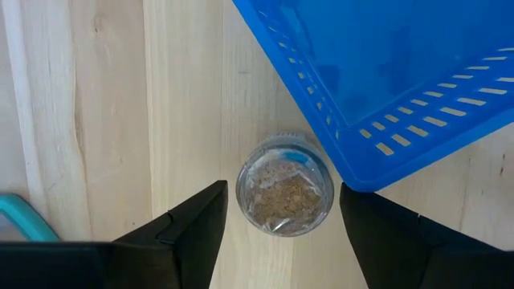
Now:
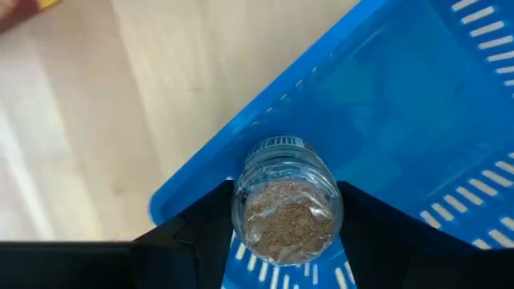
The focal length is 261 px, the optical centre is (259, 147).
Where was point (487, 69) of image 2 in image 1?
out of view
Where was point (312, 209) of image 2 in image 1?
moved
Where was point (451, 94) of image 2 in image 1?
out of view
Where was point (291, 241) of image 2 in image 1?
moved
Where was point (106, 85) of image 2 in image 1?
out of view
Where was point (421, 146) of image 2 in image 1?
[400, 25]
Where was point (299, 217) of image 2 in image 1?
moved
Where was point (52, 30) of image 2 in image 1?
out of view
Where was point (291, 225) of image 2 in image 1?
moved
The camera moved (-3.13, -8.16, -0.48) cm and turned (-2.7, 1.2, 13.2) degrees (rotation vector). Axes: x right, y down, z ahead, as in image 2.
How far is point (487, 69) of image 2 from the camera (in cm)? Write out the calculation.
Match in image 1: out of view, so can't triangulate
Depth ~ 12.2 cm
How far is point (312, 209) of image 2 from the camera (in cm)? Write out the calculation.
Match in image 1: it moved, so can't triangulate
Depth ~ 8.2 cm
